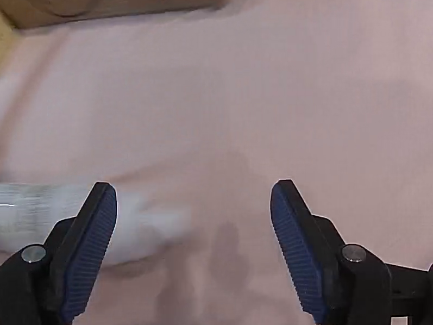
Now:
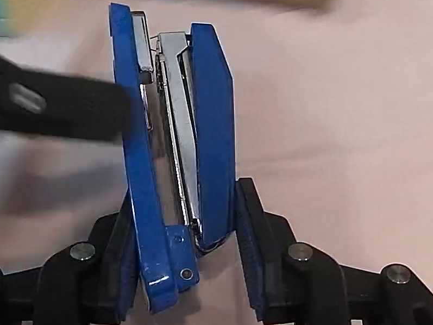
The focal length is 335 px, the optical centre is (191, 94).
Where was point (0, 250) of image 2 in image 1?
out of view
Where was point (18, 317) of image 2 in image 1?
on the gripper
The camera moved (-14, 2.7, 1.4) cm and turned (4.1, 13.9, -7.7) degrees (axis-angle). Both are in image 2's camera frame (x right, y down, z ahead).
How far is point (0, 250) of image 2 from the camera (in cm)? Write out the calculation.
In image 1: out of view, so can't triangulate
Depth ≈ 12.3 cm
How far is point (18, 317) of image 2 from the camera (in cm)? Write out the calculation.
In image 1: it moves with the camera, so can't triangulate
Depth ≈ 6.1 cm
